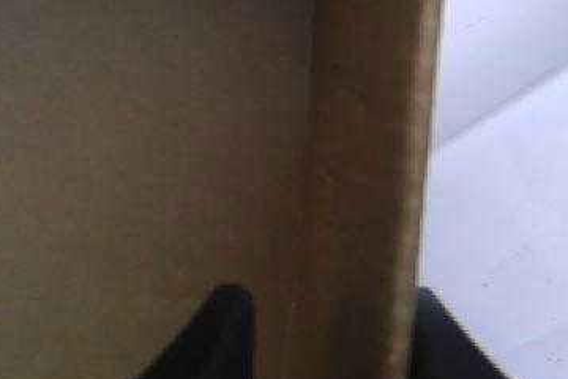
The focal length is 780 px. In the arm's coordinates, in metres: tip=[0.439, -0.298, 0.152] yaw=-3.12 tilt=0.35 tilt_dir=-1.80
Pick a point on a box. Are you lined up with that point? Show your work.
Box: pixel (125, 27)
Spot straight below the gripper: (296, 265)
Offset right in the image ≈ -0.040 m
Offset up in the image ≈ 0.055 m
Image right, in the arm's axes = (cos(yaw), sin(yaw)) = (cos(-3.12), sin(-3.12)) = (-1.000, -0.022)
Image up, in the arm's axes = (-sin(yaw), cos(yaw)) = (0.022, -1.000)
Move = offset right · image right + offset up · image up = -0.040 · (-1.000, -0.022) + 0.055 · (0.022, -1.000) = (0.041, -0.054) m
Goal = tip + move = (0.439, -0.298) + (0.041, -0.054) = (0.480, -0.352) m
Distance to move = √(0.041² + (-0.054)²) = 0.068 m
Lined up (within 0.02 m)? 0.068 ≥ 0.02, so no
